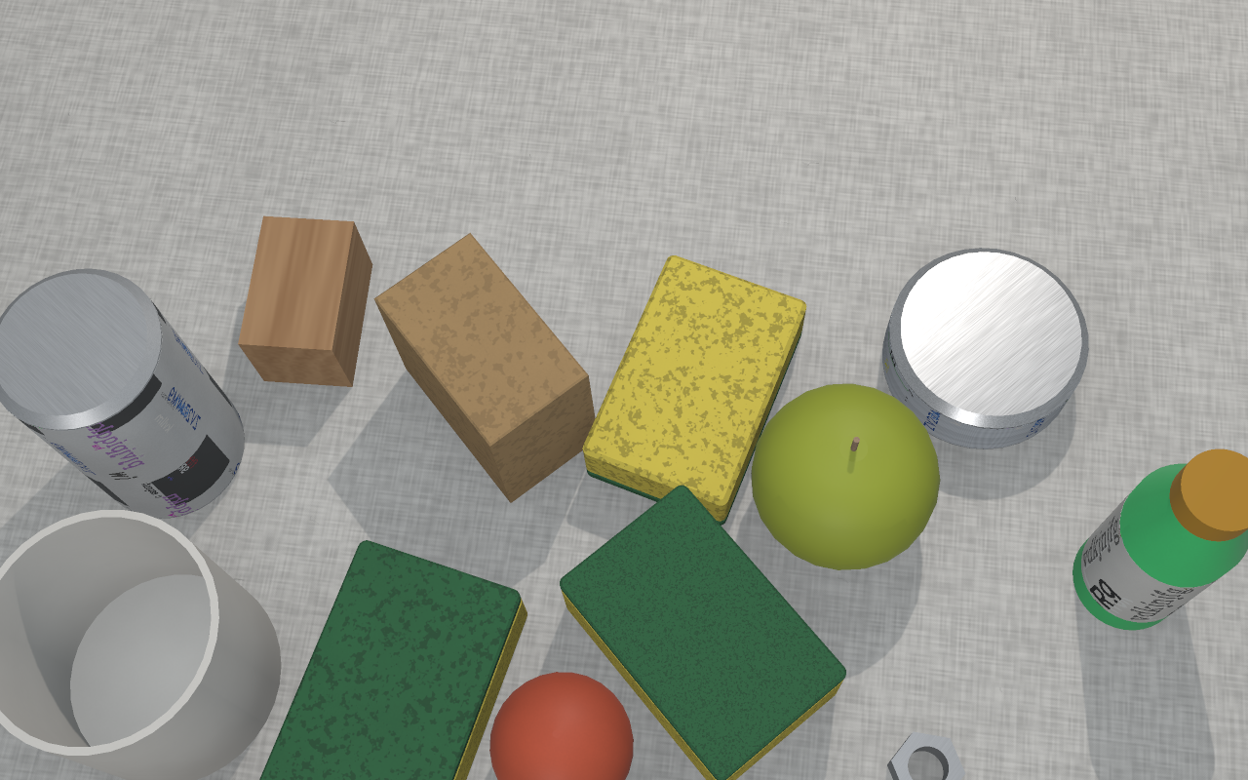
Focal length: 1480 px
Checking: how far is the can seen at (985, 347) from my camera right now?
About 0.633 meters.
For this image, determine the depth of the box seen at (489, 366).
About 0.593 meters.
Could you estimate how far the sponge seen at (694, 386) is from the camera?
About 0.634 meters.
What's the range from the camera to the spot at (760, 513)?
About 0.608 meters.
